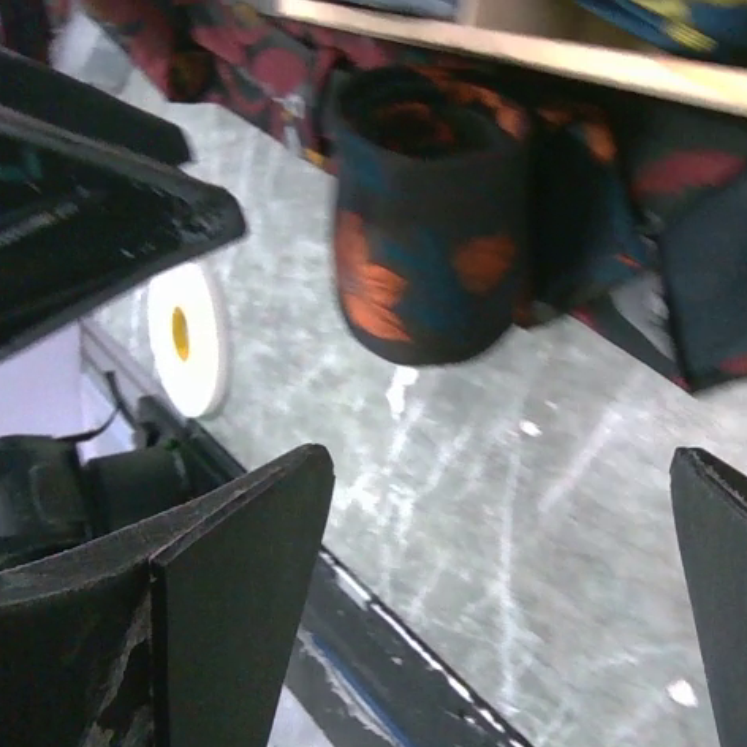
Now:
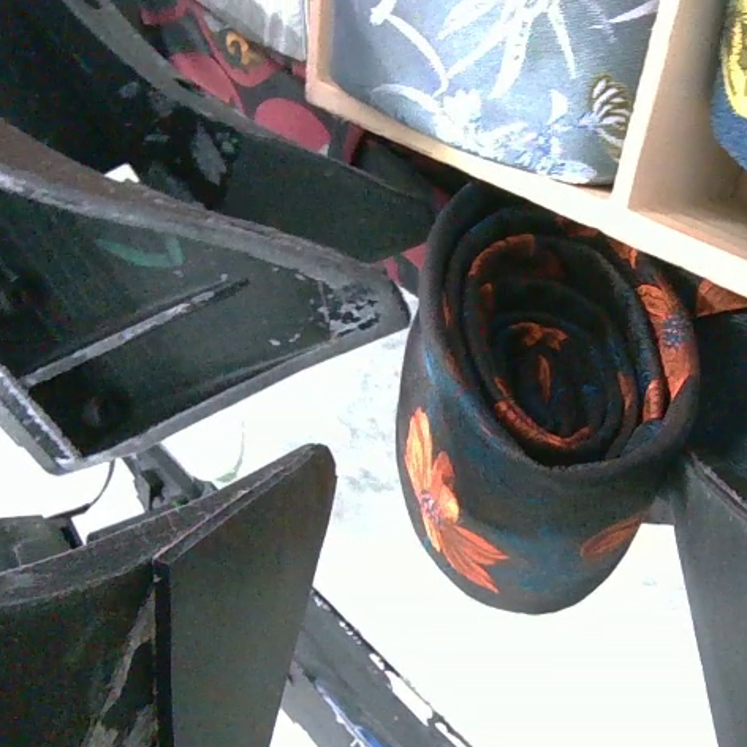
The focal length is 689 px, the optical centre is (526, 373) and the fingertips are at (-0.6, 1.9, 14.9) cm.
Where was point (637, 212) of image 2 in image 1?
[481, 28]
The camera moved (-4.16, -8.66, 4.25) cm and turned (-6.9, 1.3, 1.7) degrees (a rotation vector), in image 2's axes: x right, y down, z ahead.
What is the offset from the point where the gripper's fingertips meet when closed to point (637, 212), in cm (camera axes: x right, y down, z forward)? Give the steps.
Match in image 1: (481, 28)
Lens distortion: small
Without the rotation = (481, 28) rotated by (6.9, -1.3, -1.7) degrees = (449, -82)
Shift in y = -82 − 212 = -294 px
Pixels from centre = -82 − 373 = -455 px
Depth = (focal length × move down − pixels from centre × move ahead) ÷ shift = (689 × (-8.66) − (-455) × 4.25) ÷ (-294) = (-5966.74 − (-1933.75)) ÷ (-294) = -4032.99 ÷ (-294) = 13.7 cm
Right of the camera = (x − centre x) × depth ÷ focal length = (637 − 526) × 13.7 ÷ 689 = 2.2 cm
Down from the camera = (y − centre y) × depth ÷ focal length = (212 − 373) × 13.7 ÷ 689 = -3.2 cm
From the fingertips = (right, down, depth) − fingertips = (2.2, -3.2, 13.7) − (-0.6, 1.9, 14.9) = (2.8, -5.1, -1.2) cm
Between the fingers? no
